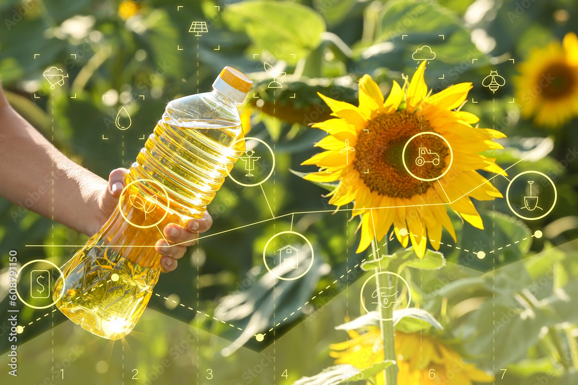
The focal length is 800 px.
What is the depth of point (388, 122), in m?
0.72
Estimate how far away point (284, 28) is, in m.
0.84
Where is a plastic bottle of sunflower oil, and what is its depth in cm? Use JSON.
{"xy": [155, 205], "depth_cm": 75.2}
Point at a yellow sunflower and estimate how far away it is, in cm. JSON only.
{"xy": [385, 165], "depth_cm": 73.5}
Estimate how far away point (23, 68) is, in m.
0.93
